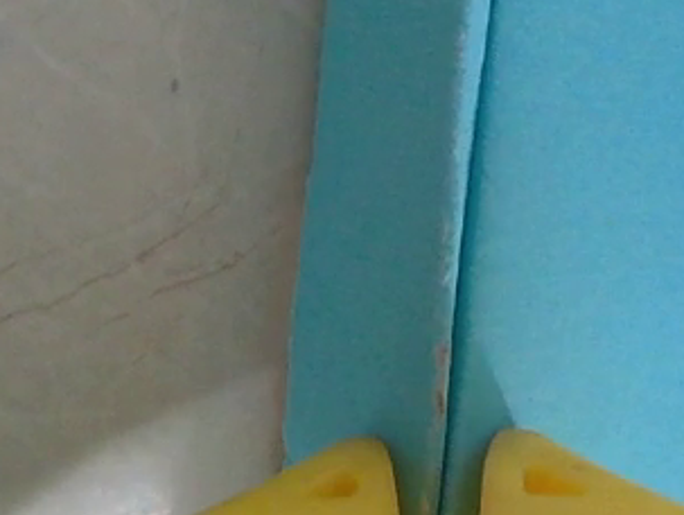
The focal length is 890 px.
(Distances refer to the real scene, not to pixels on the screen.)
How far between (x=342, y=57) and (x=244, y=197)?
0.067ft

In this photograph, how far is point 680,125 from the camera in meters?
0.101

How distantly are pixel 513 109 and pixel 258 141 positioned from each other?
0.105 ft

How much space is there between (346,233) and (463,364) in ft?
0.065

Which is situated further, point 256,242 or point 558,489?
point 256,242

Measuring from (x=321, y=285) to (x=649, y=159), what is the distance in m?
0.041

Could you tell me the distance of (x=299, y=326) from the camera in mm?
109

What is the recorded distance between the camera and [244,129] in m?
0.103

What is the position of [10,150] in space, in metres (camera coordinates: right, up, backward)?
(-0.033, 0.011, -0.091)

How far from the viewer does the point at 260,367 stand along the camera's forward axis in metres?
0.112

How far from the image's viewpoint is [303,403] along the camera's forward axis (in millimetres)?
109

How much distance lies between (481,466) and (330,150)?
0.038 metres

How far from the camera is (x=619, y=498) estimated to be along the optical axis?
0.077 meters

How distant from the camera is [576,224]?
9.5 cm

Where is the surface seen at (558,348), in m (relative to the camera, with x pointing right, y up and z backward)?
(0.024, -0.010, -0.098)

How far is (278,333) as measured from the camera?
11.2 centimetres

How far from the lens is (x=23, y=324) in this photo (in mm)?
96

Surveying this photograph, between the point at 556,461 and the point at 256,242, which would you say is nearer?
the point at 556,461

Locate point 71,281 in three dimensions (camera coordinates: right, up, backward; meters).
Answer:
(-0.028, -0.002, -0.097)

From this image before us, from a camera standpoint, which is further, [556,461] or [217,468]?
[217,468]
